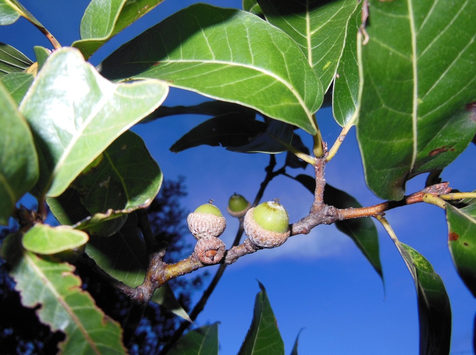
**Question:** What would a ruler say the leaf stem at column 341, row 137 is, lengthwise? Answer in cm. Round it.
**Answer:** 2

